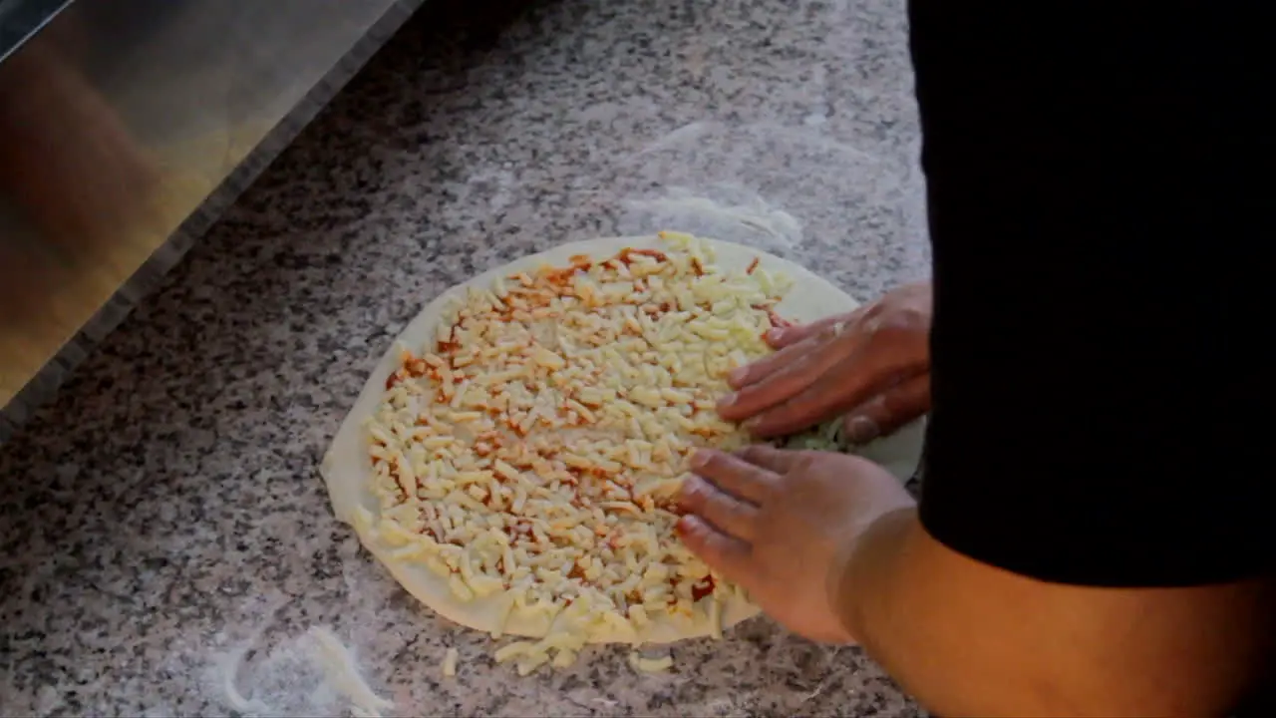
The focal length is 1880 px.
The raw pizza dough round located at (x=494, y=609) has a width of 0.348 m.
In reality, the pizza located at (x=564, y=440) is 0.302 m wide.
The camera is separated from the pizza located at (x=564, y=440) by 1.186 m.
